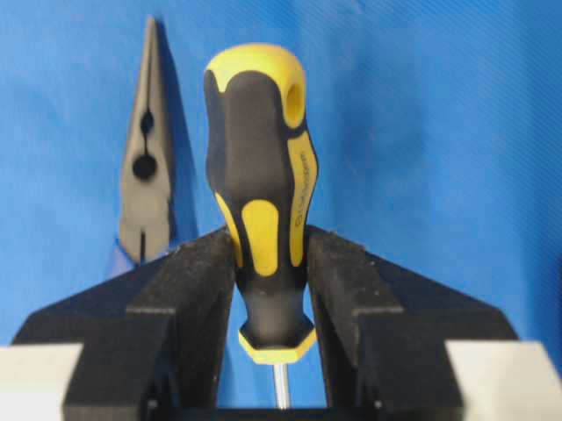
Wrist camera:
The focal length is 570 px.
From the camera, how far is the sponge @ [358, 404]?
There isn't a sponge in this view.
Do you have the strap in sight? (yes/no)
No.
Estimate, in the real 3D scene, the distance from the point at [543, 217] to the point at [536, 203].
5 mm.
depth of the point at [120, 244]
189 mm.
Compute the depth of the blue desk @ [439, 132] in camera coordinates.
184 mm.
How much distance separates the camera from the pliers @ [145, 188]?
184 mm.
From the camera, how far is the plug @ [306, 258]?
I can't spot any plug.
